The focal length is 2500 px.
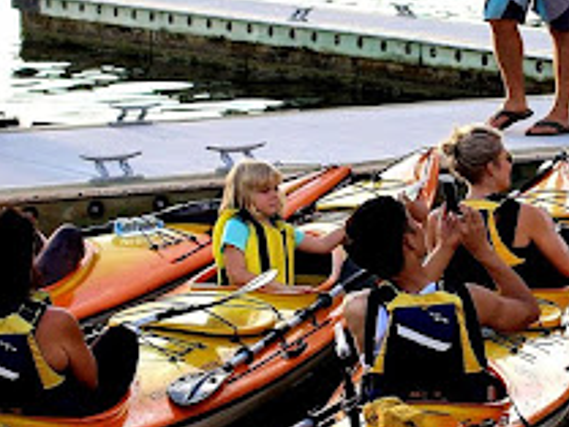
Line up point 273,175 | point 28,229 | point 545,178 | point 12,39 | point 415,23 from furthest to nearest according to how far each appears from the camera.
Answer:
point 12,39, point 415,23, point 545,178, point 273,175, point 28,229

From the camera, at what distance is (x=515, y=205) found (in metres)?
13.0

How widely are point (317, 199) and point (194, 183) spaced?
957 mm

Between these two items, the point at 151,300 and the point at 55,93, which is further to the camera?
the point at 55,93

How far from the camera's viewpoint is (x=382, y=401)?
1081 centimetres

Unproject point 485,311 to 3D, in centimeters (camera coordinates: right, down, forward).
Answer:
(98, 48, 1218)

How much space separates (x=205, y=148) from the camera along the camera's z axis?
17.1 m

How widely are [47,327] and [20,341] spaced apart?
0.14m

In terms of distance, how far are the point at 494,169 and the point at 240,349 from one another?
1577 mm

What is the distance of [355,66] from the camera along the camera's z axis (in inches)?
1020

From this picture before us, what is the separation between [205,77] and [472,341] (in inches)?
666

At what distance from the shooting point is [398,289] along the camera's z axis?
432 inches

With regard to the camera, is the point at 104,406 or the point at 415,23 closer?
the point at 104,406

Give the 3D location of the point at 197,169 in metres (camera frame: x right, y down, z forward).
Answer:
(-0.56, -0.28, 16.28)

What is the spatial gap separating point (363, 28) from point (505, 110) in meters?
8.12

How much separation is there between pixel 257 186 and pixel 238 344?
2.76ft

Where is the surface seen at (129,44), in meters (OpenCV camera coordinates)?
(-1.83, -1.99, 29.69)

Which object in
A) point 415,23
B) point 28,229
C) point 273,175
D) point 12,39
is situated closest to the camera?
point 28,229

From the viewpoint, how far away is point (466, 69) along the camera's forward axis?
80.6 feet

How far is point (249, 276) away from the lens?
13.1 meters

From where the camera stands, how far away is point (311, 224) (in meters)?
14.4

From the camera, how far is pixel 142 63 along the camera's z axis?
1138 inches
